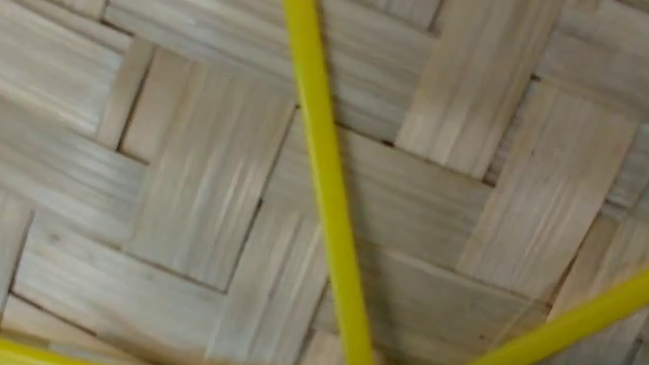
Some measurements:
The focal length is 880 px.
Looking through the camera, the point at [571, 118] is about 12.0 cm away.
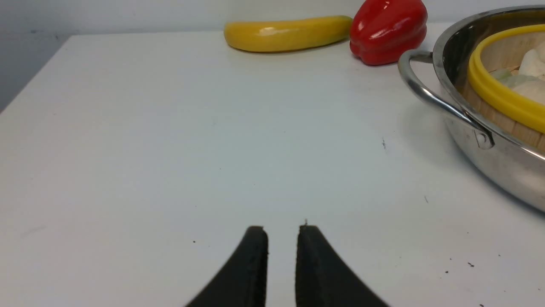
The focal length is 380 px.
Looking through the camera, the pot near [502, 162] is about 26.8 cm away.
